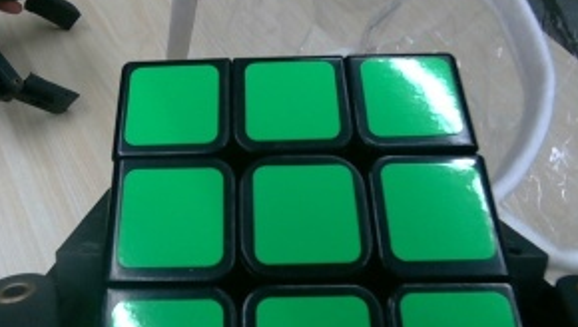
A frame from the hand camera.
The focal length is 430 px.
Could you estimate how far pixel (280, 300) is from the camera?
Approximately 5.5 centimeters.
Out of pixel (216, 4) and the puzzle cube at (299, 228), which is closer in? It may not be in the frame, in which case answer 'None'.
The puzzle cube at (299, 228).
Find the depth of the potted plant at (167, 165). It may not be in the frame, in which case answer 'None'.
None
